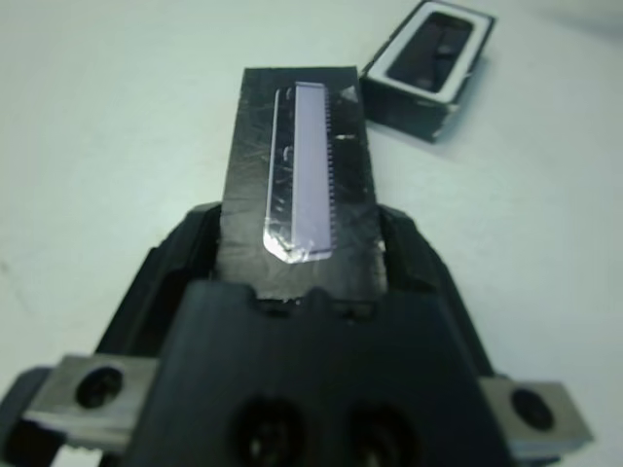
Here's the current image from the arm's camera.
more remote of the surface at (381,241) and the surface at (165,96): The surface at (165,96).
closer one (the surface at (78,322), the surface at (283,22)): The surface at (78,322).
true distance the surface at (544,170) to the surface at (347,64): 12.9 cm.
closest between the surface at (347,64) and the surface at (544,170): The surface at (544,170).
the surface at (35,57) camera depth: 19.1 cm.
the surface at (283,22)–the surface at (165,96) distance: 11.1 cm.
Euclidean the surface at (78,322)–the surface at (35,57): 20.2 cm.
